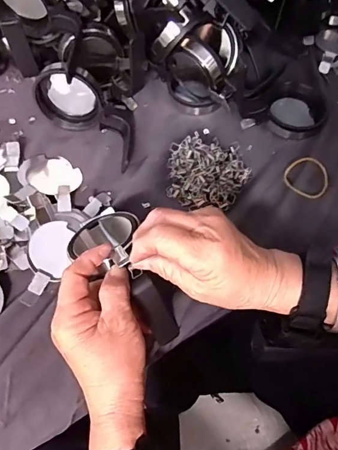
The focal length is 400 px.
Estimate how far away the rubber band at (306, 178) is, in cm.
42.7
